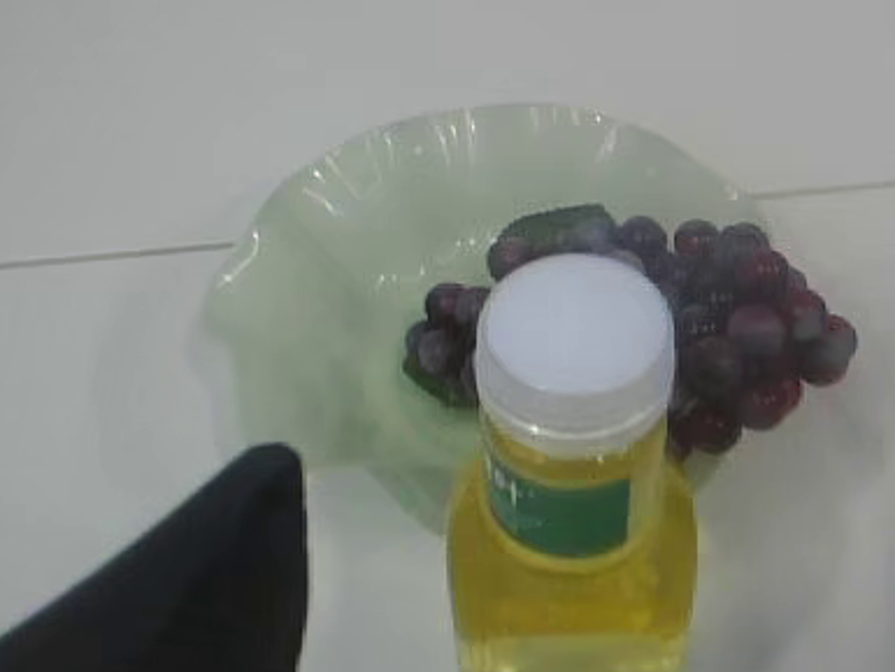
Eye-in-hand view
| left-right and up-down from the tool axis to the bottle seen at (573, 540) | left by 7mm; down by 81mm |
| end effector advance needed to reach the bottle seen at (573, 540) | 110mm |
